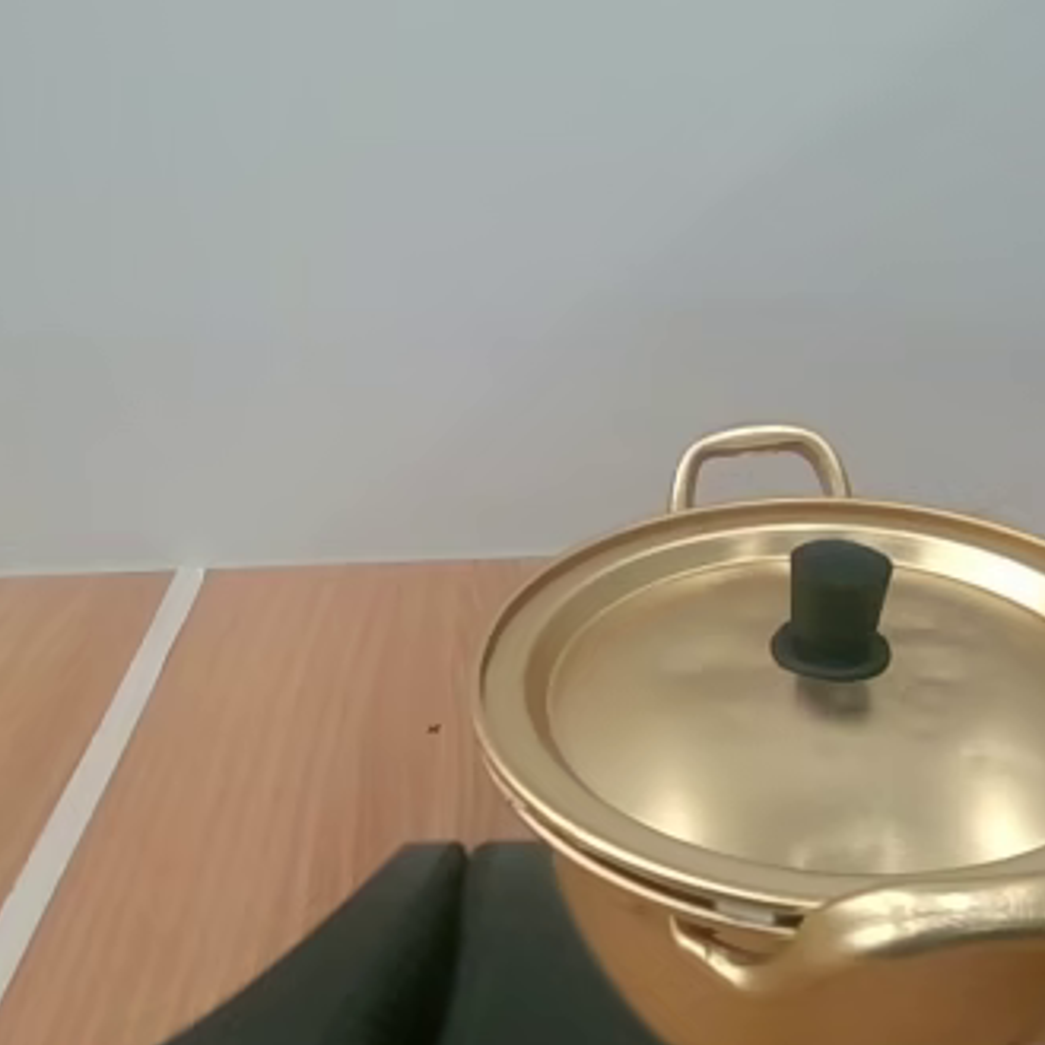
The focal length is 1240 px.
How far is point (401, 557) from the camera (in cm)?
49.8
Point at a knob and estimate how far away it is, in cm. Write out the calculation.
Pixel: (830, 605)
Endpoints: (830, 538), (830, 684)
Size in pixels = 684 - 538 = 146 px
Actual size ≈ 3.3 cm
Depth = focal length · actual size / size in pixels = 1240 · 3.3 / 146 = 28.0 cm
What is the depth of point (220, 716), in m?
0.408
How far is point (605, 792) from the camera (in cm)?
25.9
